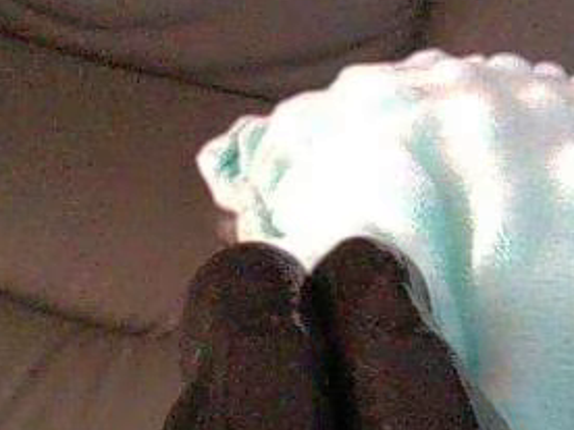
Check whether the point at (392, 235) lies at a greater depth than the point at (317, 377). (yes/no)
Yes.

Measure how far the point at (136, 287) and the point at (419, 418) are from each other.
564 mm.

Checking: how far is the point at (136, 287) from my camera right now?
615 mm.

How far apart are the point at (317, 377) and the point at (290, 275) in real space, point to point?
19 mm.

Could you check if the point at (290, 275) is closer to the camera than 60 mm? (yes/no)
No.

